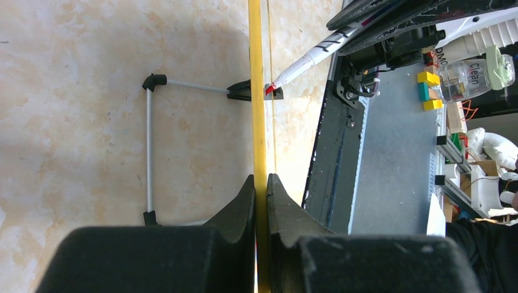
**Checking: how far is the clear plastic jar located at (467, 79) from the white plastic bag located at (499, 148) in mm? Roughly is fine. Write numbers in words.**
two thousand three hundred sixty-two millimetres

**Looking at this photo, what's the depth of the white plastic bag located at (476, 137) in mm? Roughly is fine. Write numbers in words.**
two thousand six hundred thirty-five millimetres

